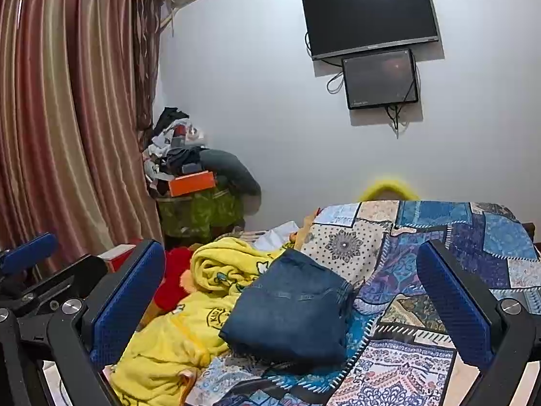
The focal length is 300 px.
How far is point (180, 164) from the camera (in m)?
1.725
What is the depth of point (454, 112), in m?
1.403
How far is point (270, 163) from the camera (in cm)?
194.9
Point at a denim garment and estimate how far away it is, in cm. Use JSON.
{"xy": [293, 314], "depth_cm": 51.1}
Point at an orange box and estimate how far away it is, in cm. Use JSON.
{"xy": [200, 181], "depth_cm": 167.6}
